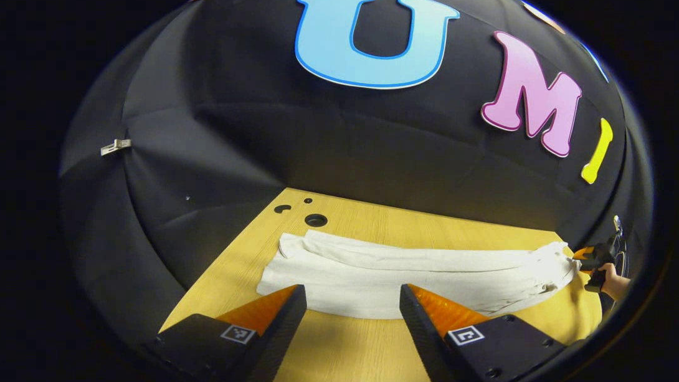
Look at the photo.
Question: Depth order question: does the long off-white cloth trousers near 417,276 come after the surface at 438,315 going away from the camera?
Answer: yes

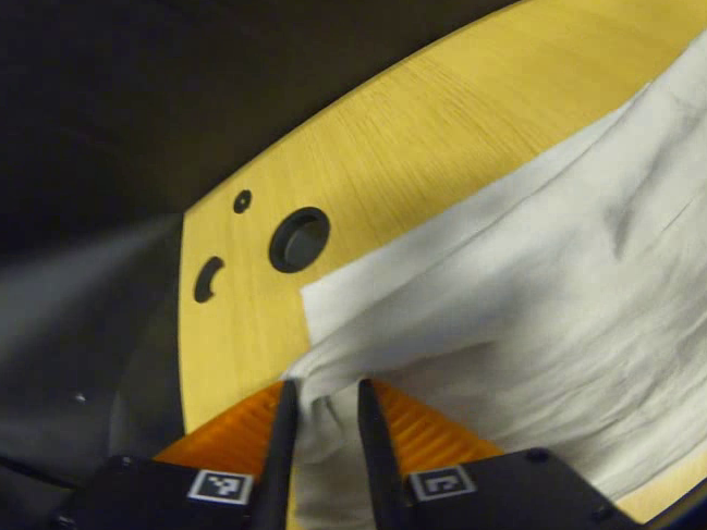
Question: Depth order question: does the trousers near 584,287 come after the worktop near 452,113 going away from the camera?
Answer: no

